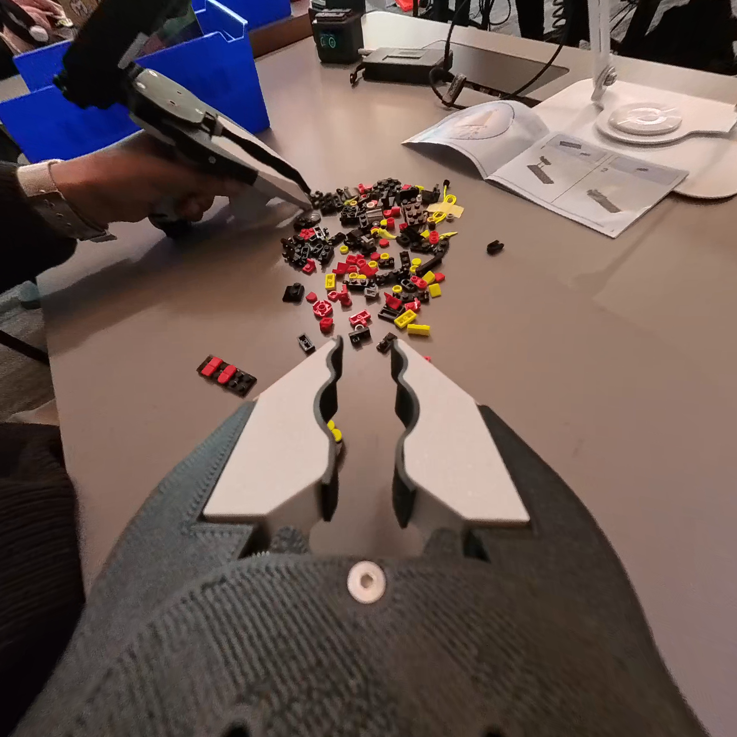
Estimate the camera's range to the black power box near <398, 60>. (in m) Round it. Tell me briefly.
Approximately 0.46 metres.
I want to know how far the open instruction booklet near <558, 159> is from the camera. (in m) Round it. Tell me briefly.
The depth is 0.31 metres.
Between the surface at <177, 231> and the surface at <576, 44>, how much farther out is the latter in m? Round it. Tell me briefly.
1.21 metres more distance.
What's the distance to the surface at <368, 541> from the camera position in m? Round it. Tell me briefly.
It's 0.17 metres away.
Which has the larger distance to the camera, the surface at <181, 335> or the surface at <155, 440>? Tell me briefly.
Farther: the surface at <181, 335>
Taking depth into account, what's the distance between the open instruction booklet near <558, 159> and the black power box near <398, 60> in m? Round it. Tell me briefly.
Straight line: 0.32 metres.
I'd like the distance from the camera to the surface at <41, 554>. (in m) Round it. Tell me briefly.
Approximately 0.17 metres.
What's the depth to the surface at <347, 509> in m? Round it. Tell me briefly.
Approximately 0.18 metres.
